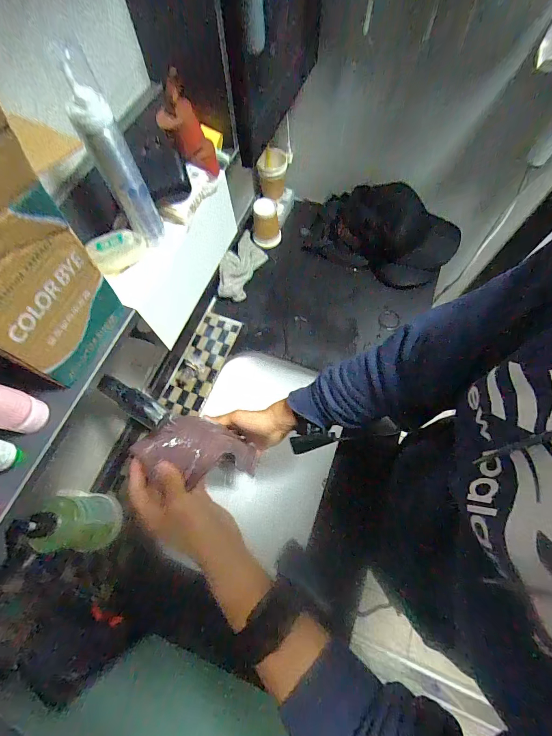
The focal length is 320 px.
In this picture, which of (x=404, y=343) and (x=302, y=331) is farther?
(x=302, y=331)

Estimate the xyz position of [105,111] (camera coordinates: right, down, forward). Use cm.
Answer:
(-14.5, -21.7, 27.1)

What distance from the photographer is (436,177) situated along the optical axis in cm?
76.2

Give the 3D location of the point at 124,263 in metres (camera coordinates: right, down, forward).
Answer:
(-0.172, -0.119, 0.364)

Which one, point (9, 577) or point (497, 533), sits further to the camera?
point (9, 577)

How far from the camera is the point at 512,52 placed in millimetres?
487

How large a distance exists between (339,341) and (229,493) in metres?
0.412

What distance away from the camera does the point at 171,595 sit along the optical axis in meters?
0.596

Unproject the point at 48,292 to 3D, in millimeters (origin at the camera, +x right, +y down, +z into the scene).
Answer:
(-179, -59, 252)

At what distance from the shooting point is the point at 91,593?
1.788ft

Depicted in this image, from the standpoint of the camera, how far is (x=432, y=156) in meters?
0.698

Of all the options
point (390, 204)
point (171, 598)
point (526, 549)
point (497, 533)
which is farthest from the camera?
point (390, 204)

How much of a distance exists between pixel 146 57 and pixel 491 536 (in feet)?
2.029

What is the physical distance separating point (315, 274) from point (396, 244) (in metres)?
0.211

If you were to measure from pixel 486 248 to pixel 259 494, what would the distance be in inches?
30.31

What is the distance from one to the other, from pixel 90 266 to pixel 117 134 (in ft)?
0.400

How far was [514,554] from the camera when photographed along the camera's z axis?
0.213m

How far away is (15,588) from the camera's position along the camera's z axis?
443mm

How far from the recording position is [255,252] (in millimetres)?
828

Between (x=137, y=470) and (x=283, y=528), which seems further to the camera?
(x=283, y=528)

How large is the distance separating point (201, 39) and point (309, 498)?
0.718 m

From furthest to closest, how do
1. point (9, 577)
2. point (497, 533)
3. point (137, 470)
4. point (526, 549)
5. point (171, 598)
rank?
point (171, 598) → point (9, 577) → point (137, 470) → point (497, 533) → point (526, 549)

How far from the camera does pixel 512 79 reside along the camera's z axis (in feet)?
1.750
